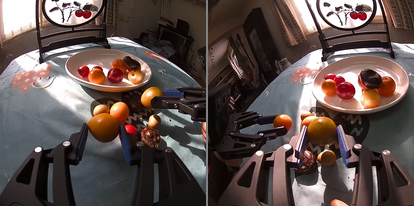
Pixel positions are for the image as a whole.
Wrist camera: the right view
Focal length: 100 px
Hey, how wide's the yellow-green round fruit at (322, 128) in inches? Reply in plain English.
Side to side, the width of the yellow-green round fruit at (322, 128) is about 1.3 inches.
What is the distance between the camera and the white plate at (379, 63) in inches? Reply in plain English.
In this image, the depth of the white plate at (379, 63) is roughly 10.2 inches.
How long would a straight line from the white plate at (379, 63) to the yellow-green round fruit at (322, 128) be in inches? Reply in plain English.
The distance from the white plate at (379, 63) to the yellow-green round fruit at (322, 128) is 11.3 inches.
